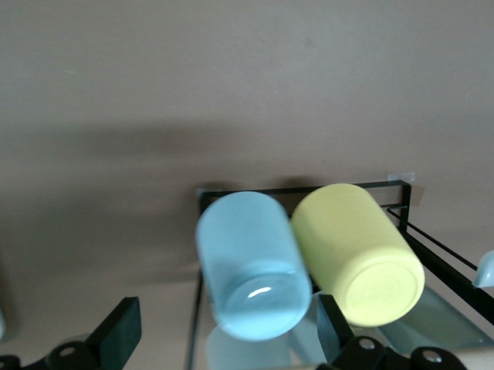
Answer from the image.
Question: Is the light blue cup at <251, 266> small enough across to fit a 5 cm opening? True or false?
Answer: False.

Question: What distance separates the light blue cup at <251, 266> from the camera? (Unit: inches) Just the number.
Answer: 6.9

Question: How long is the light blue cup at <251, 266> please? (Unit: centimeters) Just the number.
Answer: 10.4

